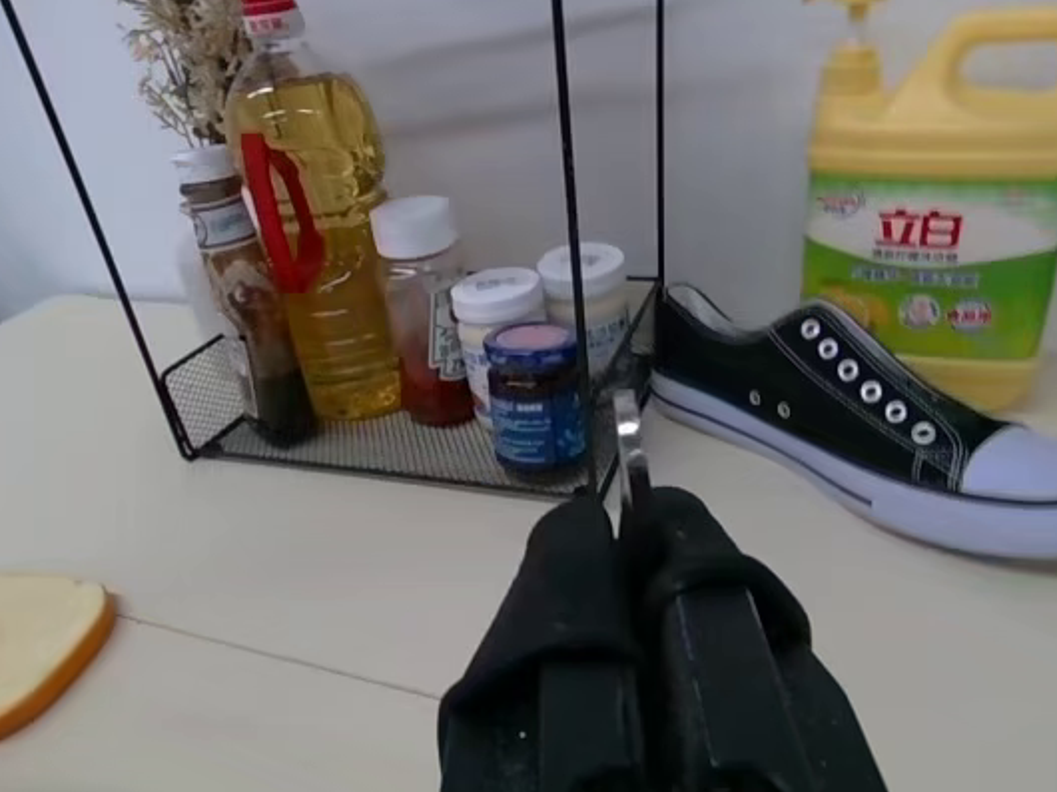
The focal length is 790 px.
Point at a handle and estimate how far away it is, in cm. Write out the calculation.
Position in the image: (294, 272)
Opposite edges: (257, 134), (307, 285)
Apparent size = sqrt((307 - 257)^2 + (285 - 134)^2) = 159 px
Actual size ≈ 9.3 cm
Depth = focal length * actual size / apparent size = 790 * 9.3 / 159 = 46.2 cm
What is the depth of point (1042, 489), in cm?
35.2
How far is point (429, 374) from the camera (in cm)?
51.2
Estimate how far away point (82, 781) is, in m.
0.32
